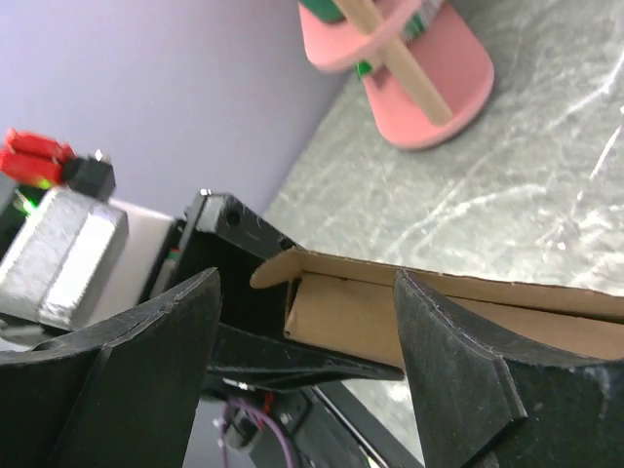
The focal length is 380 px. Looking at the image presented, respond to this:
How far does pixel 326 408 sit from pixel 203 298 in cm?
40.0

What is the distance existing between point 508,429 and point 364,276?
106 millimetres

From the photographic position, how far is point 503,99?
0.499 meters

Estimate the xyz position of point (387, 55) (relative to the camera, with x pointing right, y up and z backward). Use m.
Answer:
(0.077, 0.199, -0.429)

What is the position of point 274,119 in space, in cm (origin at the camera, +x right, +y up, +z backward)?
(-8.8, 22.2, -75.6)

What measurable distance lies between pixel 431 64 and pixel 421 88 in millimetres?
152

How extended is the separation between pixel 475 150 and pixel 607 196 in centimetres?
16.5

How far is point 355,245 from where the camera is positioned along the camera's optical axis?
0.563m

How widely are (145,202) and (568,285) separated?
0.632 metres

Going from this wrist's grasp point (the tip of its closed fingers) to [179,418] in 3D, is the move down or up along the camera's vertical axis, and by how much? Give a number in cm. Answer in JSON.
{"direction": "down", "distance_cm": 3.4}

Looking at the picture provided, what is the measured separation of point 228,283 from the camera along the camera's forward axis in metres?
0.190

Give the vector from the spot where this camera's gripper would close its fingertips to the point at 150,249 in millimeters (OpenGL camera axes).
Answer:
(-70, 11, -23)

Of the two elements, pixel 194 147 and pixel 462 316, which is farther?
pixel 194 147

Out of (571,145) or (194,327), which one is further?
(571,145)

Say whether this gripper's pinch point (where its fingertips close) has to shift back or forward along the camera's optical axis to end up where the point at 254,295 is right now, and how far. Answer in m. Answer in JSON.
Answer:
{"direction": "forward", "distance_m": 0.051}

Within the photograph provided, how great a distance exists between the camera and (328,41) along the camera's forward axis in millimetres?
467

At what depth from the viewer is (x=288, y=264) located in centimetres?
17.2

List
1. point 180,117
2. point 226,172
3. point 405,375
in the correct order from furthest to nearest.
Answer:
point 226,172 → point 180,117 → point 405,375

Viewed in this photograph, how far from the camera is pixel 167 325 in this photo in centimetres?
9.8

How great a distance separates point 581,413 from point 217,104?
28.35 inches

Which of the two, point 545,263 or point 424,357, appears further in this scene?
point 545,263

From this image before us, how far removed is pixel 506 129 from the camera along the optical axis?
0.476 metres

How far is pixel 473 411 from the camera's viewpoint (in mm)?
72

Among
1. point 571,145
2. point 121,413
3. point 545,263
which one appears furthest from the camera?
point 571,145

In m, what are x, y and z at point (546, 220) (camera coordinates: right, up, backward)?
(0.236, 0.012, -0.395)

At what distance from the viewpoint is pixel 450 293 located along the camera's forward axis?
153 mm

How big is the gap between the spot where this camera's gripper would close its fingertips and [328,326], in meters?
0.030
